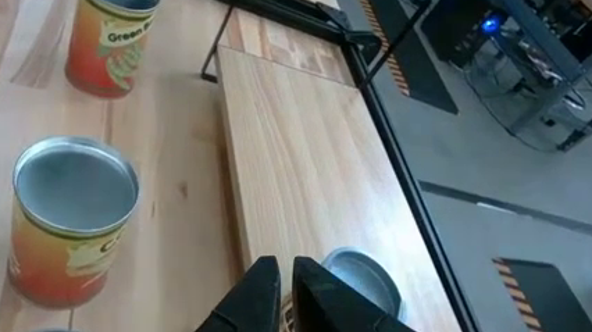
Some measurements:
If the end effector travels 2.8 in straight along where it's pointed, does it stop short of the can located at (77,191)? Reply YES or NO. YES
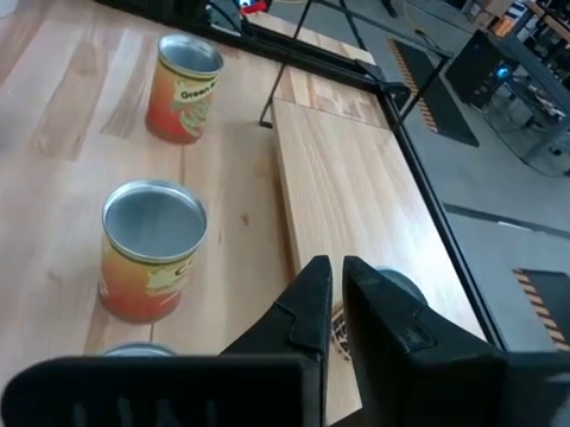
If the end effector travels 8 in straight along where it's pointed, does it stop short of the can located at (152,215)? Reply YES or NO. NO
